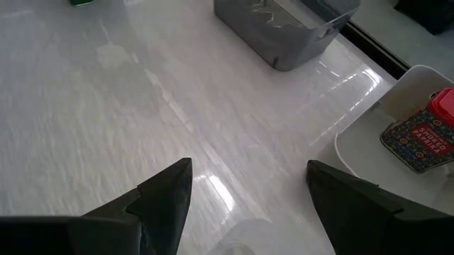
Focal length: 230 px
<question>Please say if the red-lidded box at pixel (418, 138) is on the left or right of the tool.</question>
<answer>right</answer>
<question>Estimate how much forward motion is left before the fingertips draw even with the red-lidded box at pixel (418, 138). (Unit: inches) No need to be exact.</question>
<answer>6</answer>
